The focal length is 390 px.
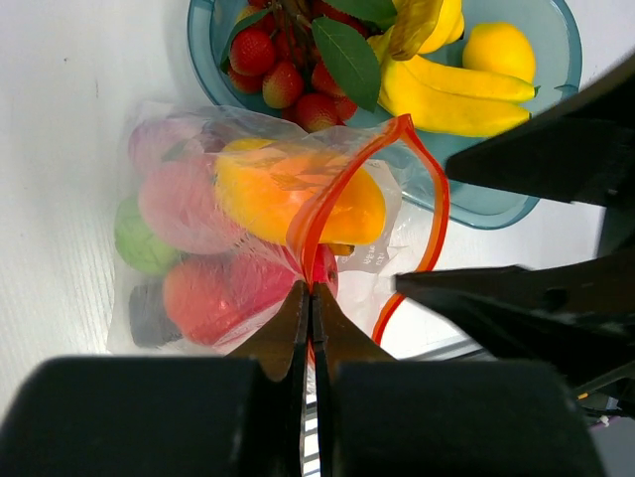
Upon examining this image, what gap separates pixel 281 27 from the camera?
31.5 centimetres

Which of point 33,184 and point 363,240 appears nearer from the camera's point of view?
point 363,240

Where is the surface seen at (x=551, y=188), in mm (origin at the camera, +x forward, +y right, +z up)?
(189, 114, 26)

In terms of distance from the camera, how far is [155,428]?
29 millimetres

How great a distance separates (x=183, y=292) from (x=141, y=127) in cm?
15.5

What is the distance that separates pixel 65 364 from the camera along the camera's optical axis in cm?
3.3

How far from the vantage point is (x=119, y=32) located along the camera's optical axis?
0.34m

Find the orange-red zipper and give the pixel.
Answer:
(332,189)

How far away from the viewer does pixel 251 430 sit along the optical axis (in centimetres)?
3.3

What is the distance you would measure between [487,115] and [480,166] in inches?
8.30

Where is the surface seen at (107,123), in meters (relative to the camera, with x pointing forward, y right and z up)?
(0.339, -0.187, 0.105)

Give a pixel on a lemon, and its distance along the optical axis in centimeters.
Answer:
(501, 49), 39.1 centimeters

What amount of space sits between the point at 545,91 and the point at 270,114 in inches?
11.52

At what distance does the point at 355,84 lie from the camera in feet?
1.01

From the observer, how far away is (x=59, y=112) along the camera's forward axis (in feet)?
1.07

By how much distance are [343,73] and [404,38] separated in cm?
5.7

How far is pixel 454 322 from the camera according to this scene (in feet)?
0.56

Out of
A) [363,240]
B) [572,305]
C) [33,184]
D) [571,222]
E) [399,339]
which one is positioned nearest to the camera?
[572,305]

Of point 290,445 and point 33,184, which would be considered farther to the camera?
point 33,184
